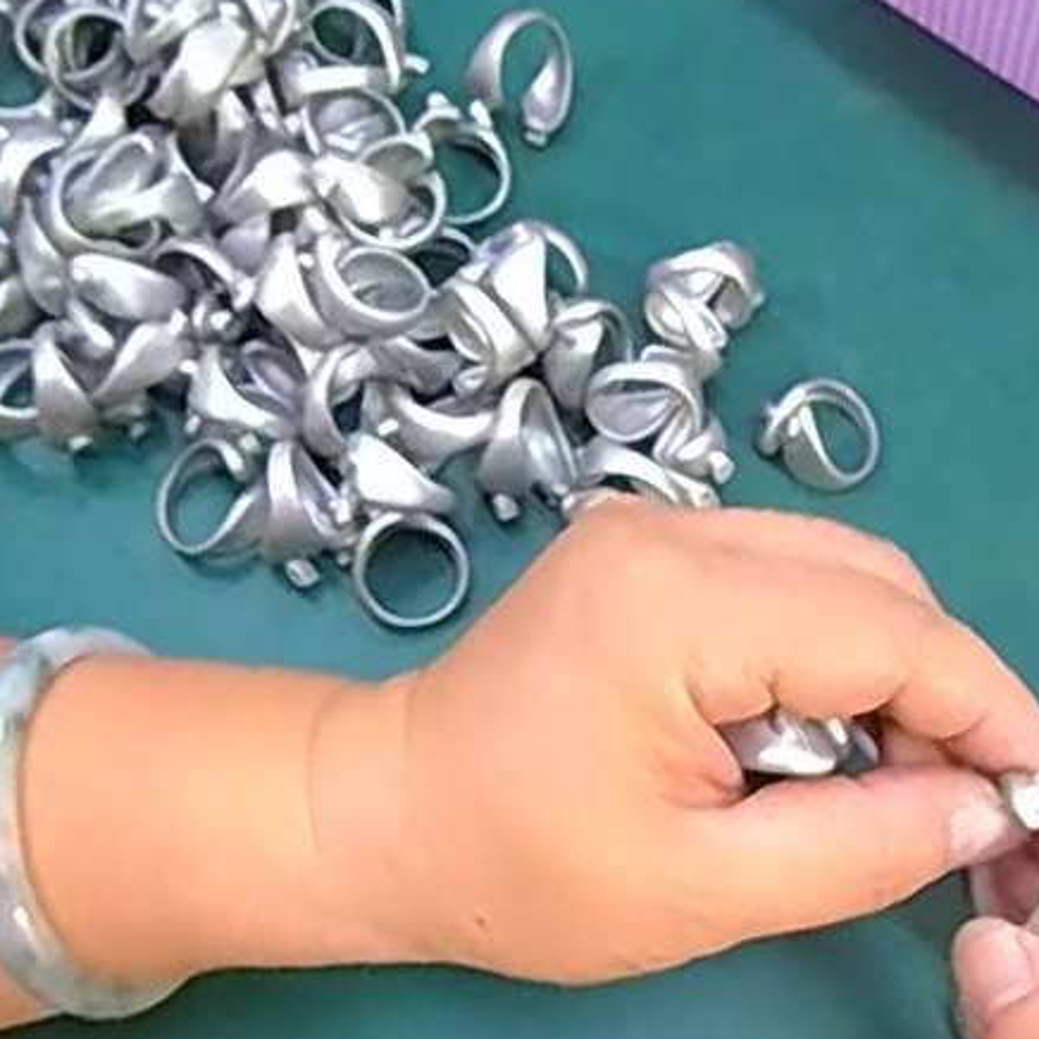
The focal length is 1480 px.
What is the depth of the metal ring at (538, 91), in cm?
35.7
